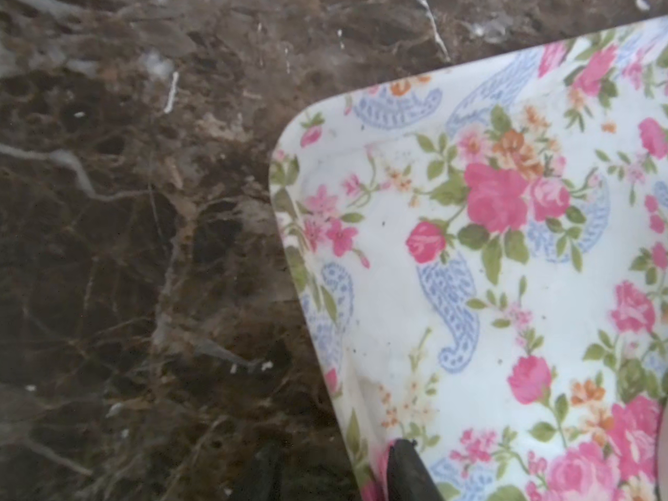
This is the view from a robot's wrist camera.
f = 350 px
Prompt: distance from camera to point <587, 19>?
Response: 14.8cm

Prompt: Check whether the distance from the camera to point <348, 478> exceeds 7.3cm. Return a boolean.
Response: True

Prompt: Taking depth into account, what's the distance between point <655, 408> and point <587, 19>?
Response: 14.3cm

Prompt: camera to point <315, 71> distance pls
Response: 11.7cm

Prompt: Straight-line distance, point <183, 210> to point <486, 131>?
Response: 10.3cm

Prompt: am i right that point <183, 210> is further from camera than point <486, 131>
Return a boolean.
Response: False

Prompt: how far apart point <315, 71> and point <14, 55>
Response: 8.4cm

Prompt: Which is closer to the camera if you compare point <655, 408> and point <14, 55>?
Response: Point <14, 55>

